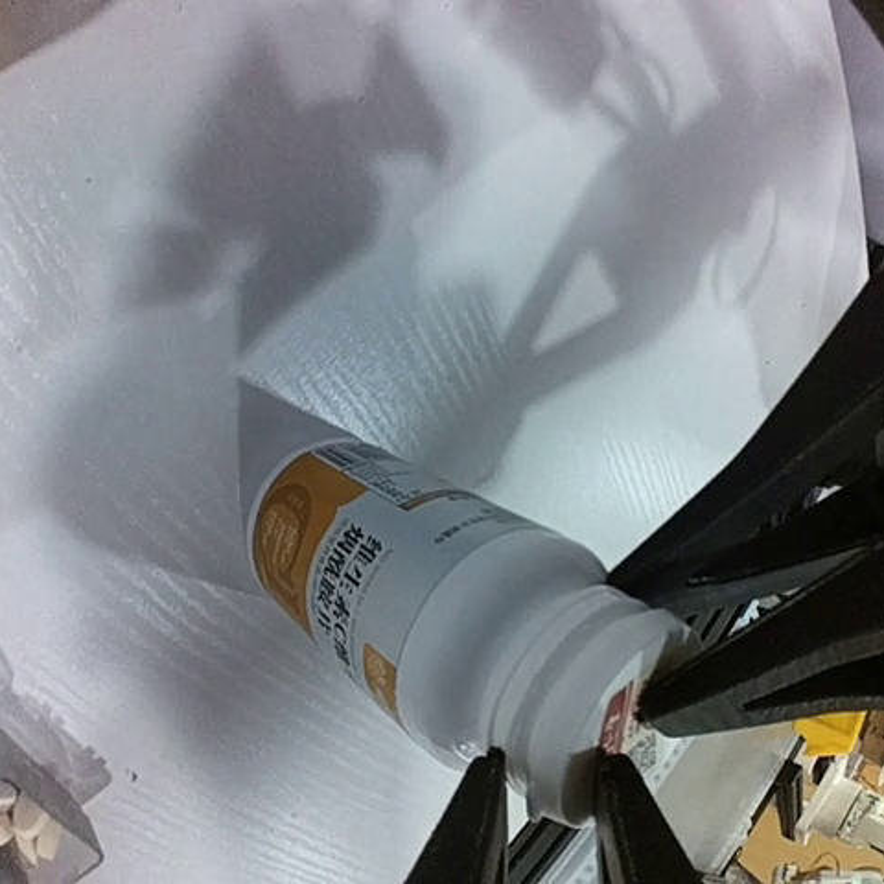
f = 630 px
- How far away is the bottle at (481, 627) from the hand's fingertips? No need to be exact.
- around 3 centimeters
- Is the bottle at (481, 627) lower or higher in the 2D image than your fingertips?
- higher
